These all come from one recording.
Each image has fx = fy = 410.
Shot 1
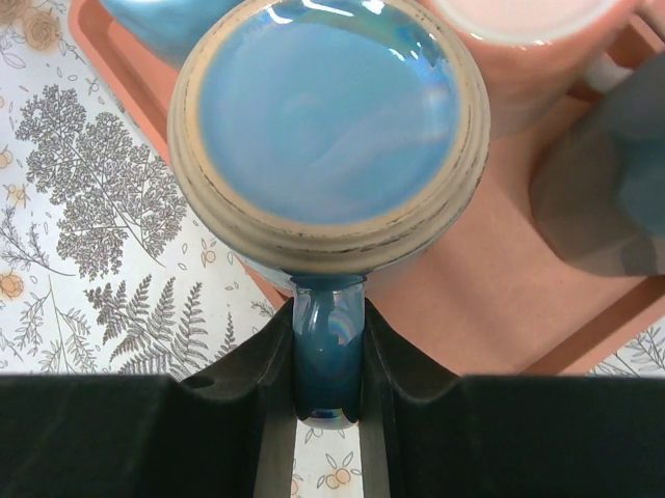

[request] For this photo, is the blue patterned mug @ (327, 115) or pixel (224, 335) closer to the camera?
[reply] the blue patterned mug @ (327, 115)
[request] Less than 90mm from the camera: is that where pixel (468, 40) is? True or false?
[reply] false
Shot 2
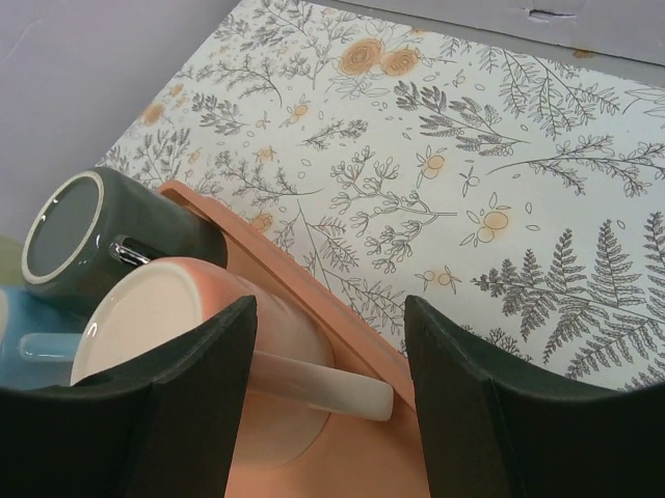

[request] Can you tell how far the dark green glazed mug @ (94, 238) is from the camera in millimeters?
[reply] roughly 208mm
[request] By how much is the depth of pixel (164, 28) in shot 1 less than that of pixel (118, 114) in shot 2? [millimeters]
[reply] 338mm
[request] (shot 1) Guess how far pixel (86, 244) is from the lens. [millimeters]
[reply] roughly 286mm
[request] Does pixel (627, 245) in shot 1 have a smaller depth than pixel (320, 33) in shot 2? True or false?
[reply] true
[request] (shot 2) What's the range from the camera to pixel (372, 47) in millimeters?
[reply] roughly 334mm
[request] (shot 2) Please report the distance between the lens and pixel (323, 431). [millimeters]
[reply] roughly 203mm
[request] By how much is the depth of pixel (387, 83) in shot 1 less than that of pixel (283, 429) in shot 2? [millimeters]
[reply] 80mm
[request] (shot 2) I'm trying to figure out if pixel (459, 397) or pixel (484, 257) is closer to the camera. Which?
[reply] pixel (459, 397)
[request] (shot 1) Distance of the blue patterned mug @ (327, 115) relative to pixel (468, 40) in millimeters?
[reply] roughly 74mm
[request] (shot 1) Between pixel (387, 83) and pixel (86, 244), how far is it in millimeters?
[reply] roughly 268mm
